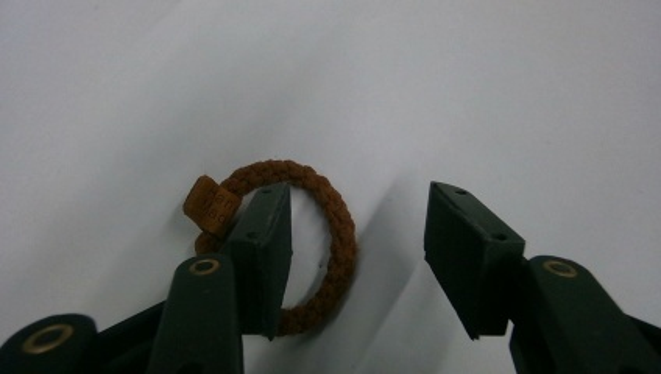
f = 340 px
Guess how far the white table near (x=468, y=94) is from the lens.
about 145 mm
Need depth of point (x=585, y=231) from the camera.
about 132 mm
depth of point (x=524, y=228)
about 131 mm
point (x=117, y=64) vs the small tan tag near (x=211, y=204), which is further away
point (x=117, y=64)
